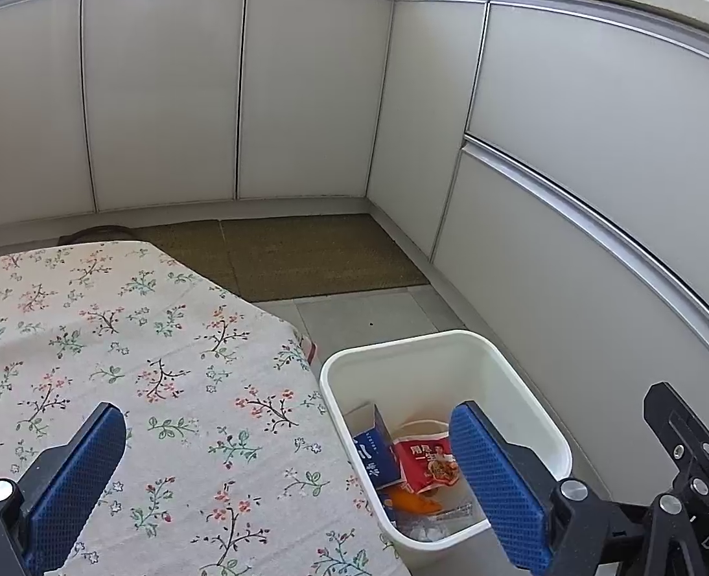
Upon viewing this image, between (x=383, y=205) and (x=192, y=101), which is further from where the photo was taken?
(x=383, y=205)

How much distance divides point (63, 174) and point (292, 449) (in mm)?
953

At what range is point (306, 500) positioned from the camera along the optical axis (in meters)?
0.27

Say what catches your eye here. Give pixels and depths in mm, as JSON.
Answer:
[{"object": "brown mat", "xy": [310, 255], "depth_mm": 1044}, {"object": "red snack packet", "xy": [430, 464], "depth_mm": 498}, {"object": "blue carton", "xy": [378, 451], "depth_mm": 445}, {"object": "floral cloth", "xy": [83, 367], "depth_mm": 322}, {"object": "white plastic bin", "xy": [511, 379], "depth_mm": 425}]

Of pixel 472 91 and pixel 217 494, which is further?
pixel 472 91

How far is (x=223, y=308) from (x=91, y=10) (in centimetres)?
81.4

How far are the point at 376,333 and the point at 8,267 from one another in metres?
0.69

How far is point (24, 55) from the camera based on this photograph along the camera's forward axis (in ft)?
1.89

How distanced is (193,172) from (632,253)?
99.4 cm

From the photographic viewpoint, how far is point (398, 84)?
96.3 centimetres

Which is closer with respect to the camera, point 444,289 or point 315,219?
point 444,289

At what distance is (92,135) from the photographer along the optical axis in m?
0.79

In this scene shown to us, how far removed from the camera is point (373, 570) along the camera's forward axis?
233 mm

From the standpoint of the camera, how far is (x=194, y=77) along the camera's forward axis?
0.82 metres

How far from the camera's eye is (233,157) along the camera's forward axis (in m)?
0.99

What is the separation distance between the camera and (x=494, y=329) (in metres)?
0.77

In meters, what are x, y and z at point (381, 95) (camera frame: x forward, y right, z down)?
(1.043, 0.091, -0.541)

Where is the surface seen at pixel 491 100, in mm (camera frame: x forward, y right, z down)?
(683, 275, -356)
